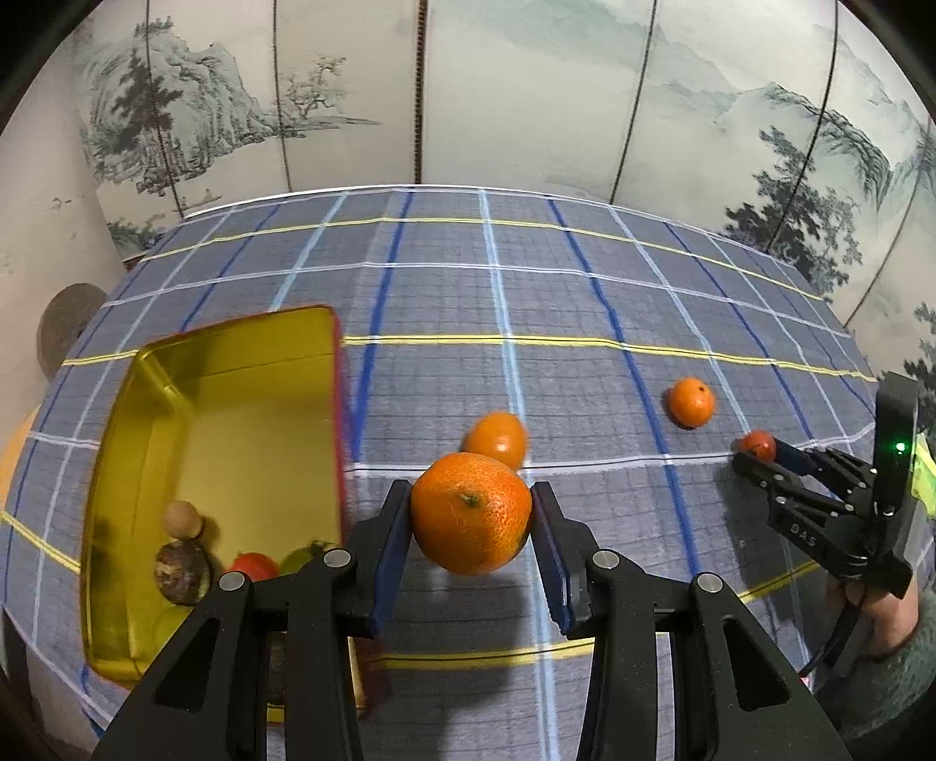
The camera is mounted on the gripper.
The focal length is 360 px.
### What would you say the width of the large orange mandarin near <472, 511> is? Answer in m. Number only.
0.036

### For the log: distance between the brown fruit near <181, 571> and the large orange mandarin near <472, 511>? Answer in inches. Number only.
6.6

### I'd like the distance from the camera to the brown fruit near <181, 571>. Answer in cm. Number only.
12.8

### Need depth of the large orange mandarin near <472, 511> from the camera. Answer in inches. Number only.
3.9

